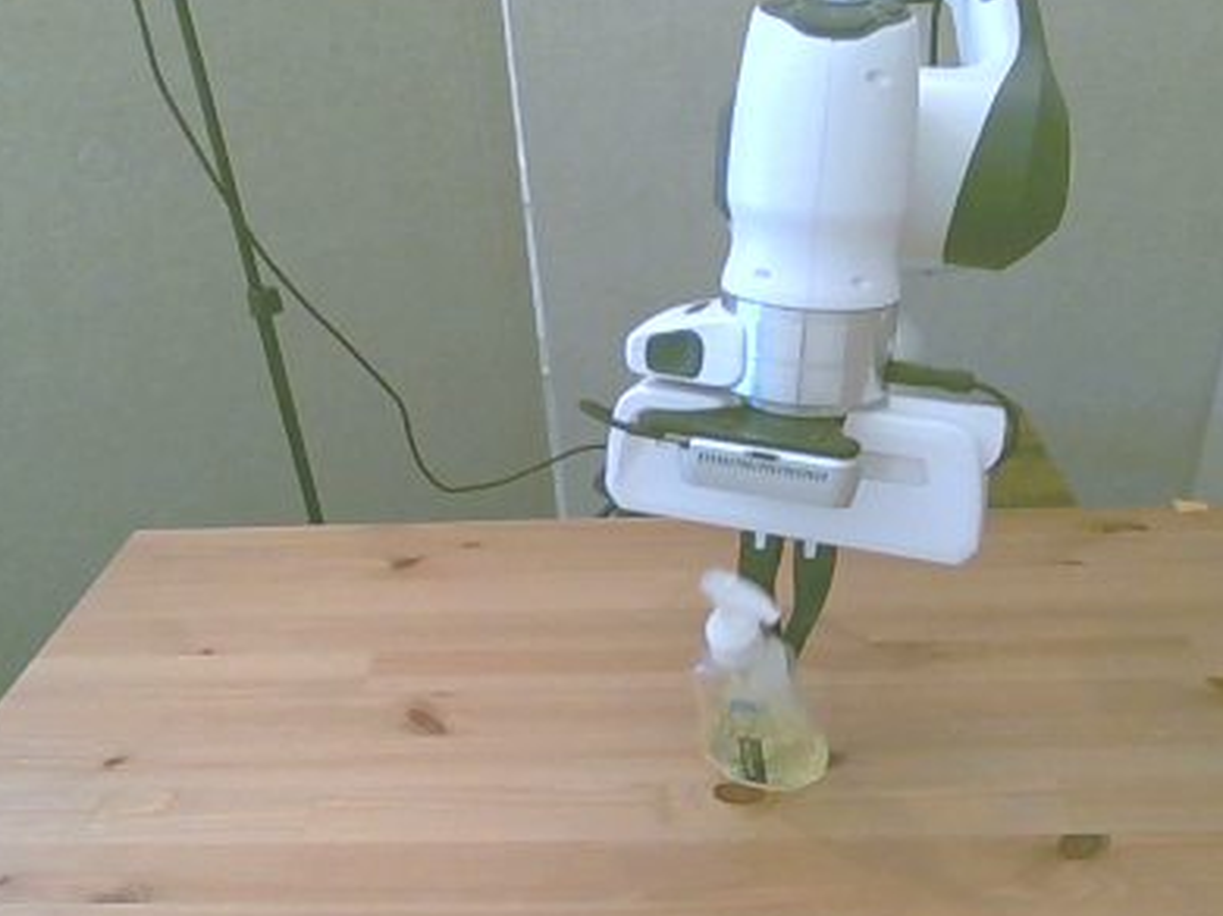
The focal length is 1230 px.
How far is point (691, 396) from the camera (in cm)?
61.3
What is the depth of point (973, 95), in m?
0.604
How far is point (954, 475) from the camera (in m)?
0.594
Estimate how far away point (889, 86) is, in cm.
52.6
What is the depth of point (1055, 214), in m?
0.622
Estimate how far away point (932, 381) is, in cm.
59.3
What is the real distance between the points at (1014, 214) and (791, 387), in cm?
14.8
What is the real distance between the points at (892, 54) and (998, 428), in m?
0.176
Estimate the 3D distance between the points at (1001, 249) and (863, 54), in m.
0.146
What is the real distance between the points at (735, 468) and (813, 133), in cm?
17.1
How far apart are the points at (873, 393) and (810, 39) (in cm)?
16.0
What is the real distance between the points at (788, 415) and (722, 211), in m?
0.110
